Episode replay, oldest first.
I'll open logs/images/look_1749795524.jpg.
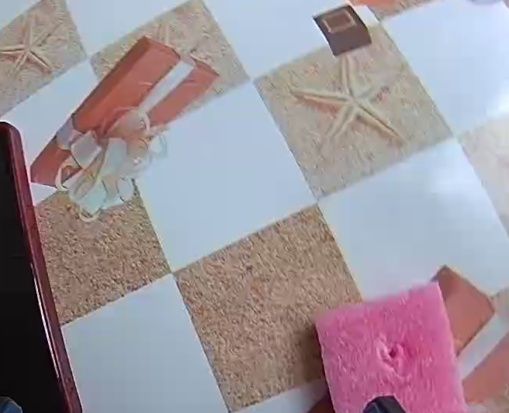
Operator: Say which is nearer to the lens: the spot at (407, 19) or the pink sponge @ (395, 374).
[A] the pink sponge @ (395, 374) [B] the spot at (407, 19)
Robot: [A] the pink sponge @ (395, 374)
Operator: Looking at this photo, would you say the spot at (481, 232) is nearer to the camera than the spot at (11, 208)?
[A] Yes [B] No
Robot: [A] Yes
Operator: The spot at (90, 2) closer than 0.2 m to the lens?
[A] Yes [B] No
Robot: [B] No
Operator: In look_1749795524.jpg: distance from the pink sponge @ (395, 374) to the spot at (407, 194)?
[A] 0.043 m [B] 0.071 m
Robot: [B] 0.071 m
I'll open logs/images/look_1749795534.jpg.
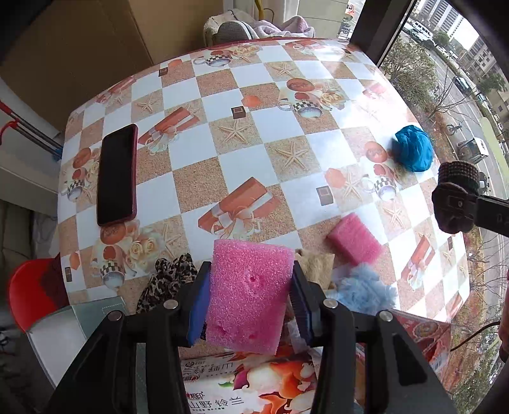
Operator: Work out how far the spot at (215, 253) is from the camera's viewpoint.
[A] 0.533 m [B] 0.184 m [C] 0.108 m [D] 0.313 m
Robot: [C] 0.108 m
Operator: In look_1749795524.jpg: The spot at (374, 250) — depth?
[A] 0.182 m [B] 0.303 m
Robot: [A] 0.182 m
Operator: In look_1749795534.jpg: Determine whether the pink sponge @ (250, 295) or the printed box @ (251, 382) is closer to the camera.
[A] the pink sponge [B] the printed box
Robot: [A] the pink sponge
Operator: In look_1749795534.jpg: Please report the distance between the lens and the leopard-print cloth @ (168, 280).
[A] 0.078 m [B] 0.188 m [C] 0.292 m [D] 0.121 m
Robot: [B] 0.188 m
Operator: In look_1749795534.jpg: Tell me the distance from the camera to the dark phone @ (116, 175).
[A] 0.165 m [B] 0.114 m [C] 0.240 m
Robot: [C] 0.240 m
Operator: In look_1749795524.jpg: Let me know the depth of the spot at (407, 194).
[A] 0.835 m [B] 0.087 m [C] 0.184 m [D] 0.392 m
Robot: [C] 0.184 m
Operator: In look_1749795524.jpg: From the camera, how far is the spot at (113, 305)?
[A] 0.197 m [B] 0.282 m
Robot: [A] 0.197 m
